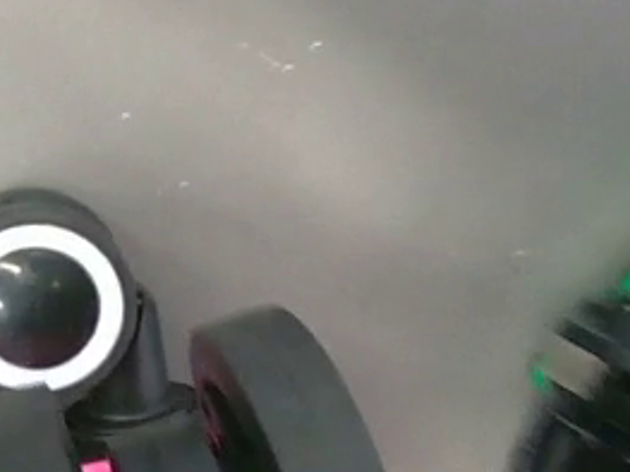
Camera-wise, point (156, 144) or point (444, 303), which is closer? point (156, 144)
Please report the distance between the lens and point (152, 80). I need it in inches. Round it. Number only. 12
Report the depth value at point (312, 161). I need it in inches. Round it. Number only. 13
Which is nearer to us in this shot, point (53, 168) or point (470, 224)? point (53, 168)
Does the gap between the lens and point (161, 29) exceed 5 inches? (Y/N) Y
